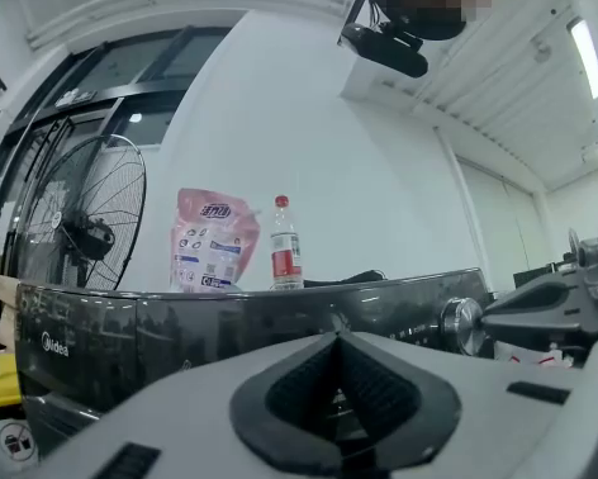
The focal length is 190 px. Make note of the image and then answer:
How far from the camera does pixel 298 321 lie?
0.395 ft

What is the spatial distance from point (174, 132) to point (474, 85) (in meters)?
2.655

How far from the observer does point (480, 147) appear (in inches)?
66.79

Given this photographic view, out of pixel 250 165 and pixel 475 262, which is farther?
pixel 475 262

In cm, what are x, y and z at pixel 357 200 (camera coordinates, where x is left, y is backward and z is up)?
(-34.4, -107.2, 23.0)

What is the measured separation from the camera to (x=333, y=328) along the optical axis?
127 mm

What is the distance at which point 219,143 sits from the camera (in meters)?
1.020

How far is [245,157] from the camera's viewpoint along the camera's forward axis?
1022mm

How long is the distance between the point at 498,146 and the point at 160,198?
4003mm

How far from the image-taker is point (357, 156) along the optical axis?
117.6cm

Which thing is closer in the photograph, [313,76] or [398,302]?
[398,302]

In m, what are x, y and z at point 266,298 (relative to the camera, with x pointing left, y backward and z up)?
(0.021, -0.122, -0.038)

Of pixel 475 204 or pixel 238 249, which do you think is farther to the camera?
pixel 475 204

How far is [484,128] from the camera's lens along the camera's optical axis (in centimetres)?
156.9

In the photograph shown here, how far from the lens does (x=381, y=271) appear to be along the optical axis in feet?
3.198

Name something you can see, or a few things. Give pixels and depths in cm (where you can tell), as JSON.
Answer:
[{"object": "red-capped bottle", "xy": [285, 246], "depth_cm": 39.9}, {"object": "dial", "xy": [461, 322], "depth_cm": 12.9}, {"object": "fan", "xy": [91, 224]}, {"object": "pink detergent pouch", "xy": [216, 241], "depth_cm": 42.0}]

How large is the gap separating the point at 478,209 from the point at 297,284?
2401mm

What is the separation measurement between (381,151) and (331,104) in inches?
21.74
